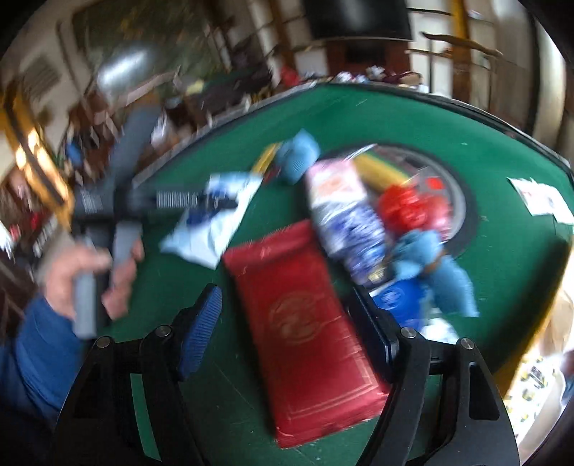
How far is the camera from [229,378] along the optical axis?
0.143 metres

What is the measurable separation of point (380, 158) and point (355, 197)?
8.8 cm

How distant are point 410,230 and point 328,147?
0.689 ft

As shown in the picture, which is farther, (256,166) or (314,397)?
(256,166)

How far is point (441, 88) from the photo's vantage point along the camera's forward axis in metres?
1.368

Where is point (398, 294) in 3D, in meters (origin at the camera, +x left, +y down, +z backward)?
(-0.077, 0.040, -0.130)

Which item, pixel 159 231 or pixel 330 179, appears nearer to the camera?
pixel 330 179

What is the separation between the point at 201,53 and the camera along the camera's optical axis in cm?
231.1

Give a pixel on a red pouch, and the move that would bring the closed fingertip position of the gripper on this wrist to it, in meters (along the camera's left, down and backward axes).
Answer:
[304, 341], offset (-0.013, 0.030, 0.001)

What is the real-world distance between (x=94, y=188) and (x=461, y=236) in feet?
1.054

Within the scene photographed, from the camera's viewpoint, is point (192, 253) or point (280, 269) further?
point (192, 253)

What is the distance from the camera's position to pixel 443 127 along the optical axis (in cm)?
30.6

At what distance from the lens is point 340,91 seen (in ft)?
1.727

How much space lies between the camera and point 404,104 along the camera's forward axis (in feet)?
1.317

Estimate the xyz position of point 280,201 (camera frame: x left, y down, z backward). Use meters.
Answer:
(0.002, -0.038, -0.257)

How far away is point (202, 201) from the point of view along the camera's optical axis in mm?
176

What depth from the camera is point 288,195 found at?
0.853 feet
